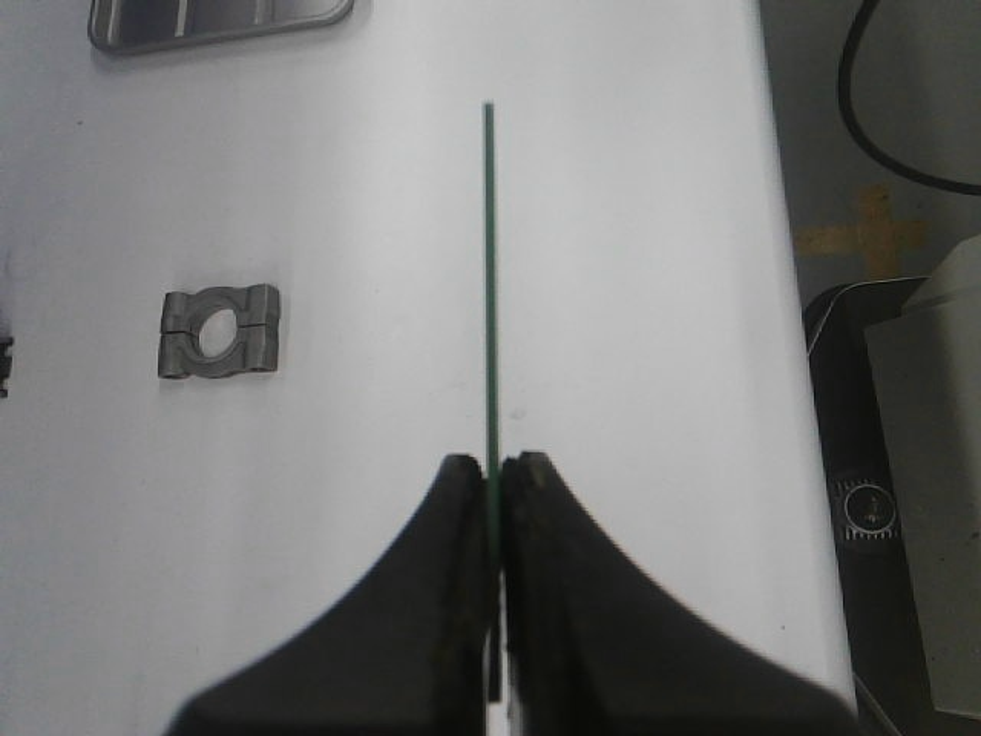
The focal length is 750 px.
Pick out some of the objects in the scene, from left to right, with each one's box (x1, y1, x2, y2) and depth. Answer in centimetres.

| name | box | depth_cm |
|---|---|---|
| black plastic part | [0, 337, 14, 399] | 36.2 |
| gray metal clamp | [158, 284, 281, 379] | 32.8 |
| black plastic part | [169, 455, 495, 736] | 6.6 |
| black plastic part | [503, 454, 858, 736] | 6.6 |

